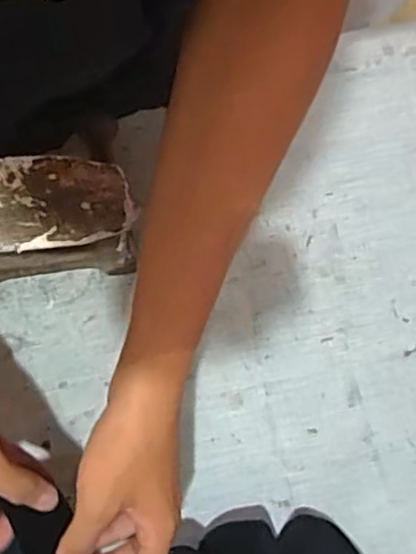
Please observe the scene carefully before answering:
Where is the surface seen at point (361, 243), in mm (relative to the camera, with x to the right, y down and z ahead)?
(138, -29, 619)

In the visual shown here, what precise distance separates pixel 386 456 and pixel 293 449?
0.258 ft

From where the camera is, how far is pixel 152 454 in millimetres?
384

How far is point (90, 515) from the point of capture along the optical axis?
1.243ft

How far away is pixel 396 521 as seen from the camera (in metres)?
0.56

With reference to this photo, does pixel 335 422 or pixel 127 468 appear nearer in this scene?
pixel 127 468

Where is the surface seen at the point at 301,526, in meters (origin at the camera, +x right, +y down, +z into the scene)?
(0.074, 0.201, 0.538)

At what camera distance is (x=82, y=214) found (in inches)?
17.16

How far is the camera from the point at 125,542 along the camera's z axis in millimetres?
454

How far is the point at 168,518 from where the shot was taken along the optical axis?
0.40 m

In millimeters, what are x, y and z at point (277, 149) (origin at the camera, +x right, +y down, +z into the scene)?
(37, -69, 376)

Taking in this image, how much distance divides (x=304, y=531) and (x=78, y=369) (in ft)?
0.76

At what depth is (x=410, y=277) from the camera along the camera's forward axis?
0.61 m

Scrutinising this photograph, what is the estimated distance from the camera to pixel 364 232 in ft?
2.04

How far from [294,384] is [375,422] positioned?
0.07 m

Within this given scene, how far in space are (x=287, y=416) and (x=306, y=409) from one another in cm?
1.8

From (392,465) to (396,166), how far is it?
273mm

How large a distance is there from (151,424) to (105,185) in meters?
0.16

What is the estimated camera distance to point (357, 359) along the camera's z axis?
23.40 inches
